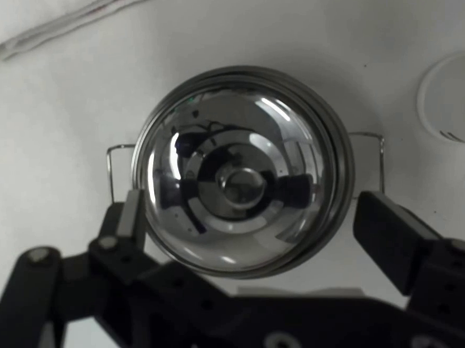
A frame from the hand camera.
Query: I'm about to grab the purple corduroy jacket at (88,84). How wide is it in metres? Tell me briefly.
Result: The camera can't see the purple corduroy jacket from here.
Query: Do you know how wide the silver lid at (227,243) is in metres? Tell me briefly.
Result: About 0.097 meters, judging by the image.
